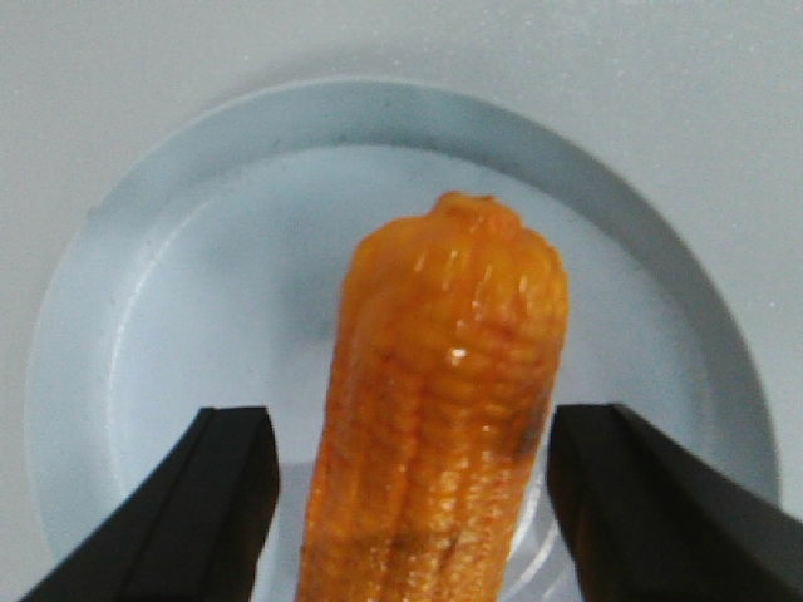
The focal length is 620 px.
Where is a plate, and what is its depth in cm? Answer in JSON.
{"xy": [191, 300], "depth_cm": 17.4}
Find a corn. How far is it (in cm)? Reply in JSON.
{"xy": [456, 300], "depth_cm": 10.6}
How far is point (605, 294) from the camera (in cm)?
14.6
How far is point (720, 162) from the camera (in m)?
0.139
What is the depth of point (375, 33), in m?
0.156
